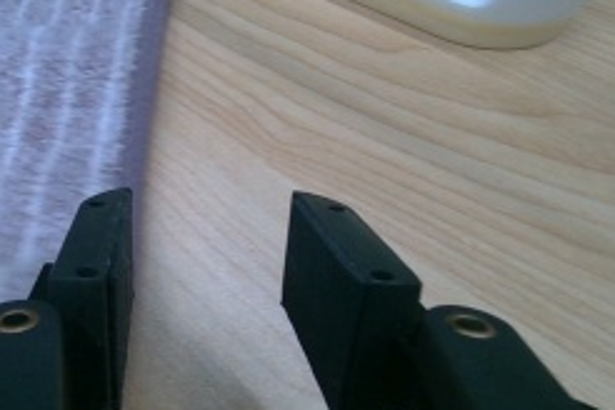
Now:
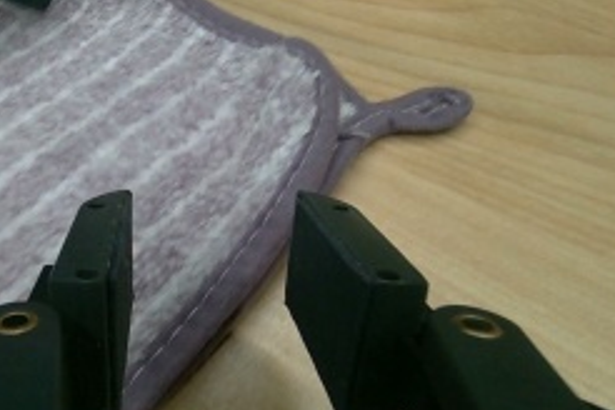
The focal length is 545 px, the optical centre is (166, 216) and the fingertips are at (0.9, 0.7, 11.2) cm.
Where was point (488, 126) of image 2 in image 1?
[564, 253]
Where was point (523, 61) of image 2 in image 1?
[605, 181]
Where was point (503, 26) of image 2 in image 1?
[583, 138]
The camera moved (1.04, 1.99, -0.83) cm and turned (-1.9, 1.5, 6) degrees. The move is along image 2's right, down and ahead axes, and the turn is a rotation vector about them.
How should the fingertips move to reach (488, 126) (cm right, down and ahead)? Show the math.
In image 1: (564, 253)
Lens distortion: small
Corrected for the turn = (564, 253) rotated by (1.9, -1.5, -6) degrees = (543, 194)
Disparity in y = 194 − 126 = 68 px
Pixels from centre = 194 − 216 = -22 px
Depth = (focal length × move down − pixels from centre × move ahead) / disparity = (545 × 1.99 − (-22) × (-0.83)) / 68 = (1084.55 − 18.26) / 68 = 1066.29 / 68 = 15.7 cm
Right of the camera = (x − centre x) × depth / focal length = (488 − 166) × 15.7 / 545 = 9.3 cm
Down from the camera = (y − centre y) × depth / focal length = (126 − 216) × 15.7 / 545 = -2.6 cm
Offset = (right, down, depth) − fingertips = (9.3, -2.6, 15.7) − (0.9, 0.7, 11.2) = (8.4, -3.3, 4.5) cm
Would the fingertips close on that exact spot? no
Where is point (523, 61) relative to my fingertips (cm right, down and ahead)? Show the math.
In image 1: (605, 181)
Lens distortion: small
Corrected for the turn = (605, 181) rotated by (1.9, -1.5, -6) degrees = (577, 119)
Disparity in y = 119 − 61 = 58 px
Pixels from centre = 119 − 216 = -97 px
Depth = (focal length × move down − pixels from centre × move ahead) / disparity = (545 × 1.99 − (-97) × (-0.83)) / 58 = (1084.55 − 80.51) / 58 = 1004.04 / 58 = 17.3 cm
Right of the camera ≈ 11.5 cm
Down from the camera ≈ -5.0 cm
Offset = (right, down, depth) − fingertips = (11.5, -5.0, 17.3) − (0.9, 0.7, 11.2) = (10.6, -5.7, 6.1) cm
Would the fingertips close on that exact spot? no
